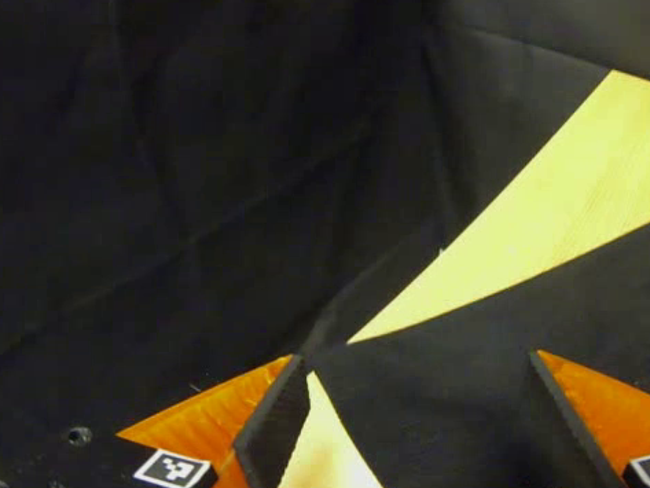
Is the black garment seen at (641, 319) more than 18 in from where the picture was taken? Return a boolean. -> false
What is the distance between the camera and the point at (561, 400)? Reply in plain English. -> In this image, the depth of the point at (561, 400) is roughly 4.0 in.
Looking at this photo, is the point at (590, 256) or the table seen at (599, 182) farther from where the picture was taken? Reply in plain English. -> In this photo, of the point at (590, 256) and the table seen at (599, 182), the more distant one is the table seen at (599, 182).
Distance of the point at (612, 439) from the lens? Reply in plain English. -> As far as I can tell, the point at (612, 439) is 3.1 in from the camera.
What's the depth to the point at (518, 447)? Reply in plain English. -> From the lens, the point at (518, 447) is about 6.3 in away.
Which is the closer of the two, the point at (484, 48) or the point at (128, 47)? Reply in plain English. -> Between the point at (128, 47) and the point at (484, 48), the nearer to the camera turns out to be the point at (128, 47).
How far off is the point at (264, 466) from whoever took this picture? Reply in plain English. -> The distance between the camera and the point at (264, 466) comes out to 4.0 in.
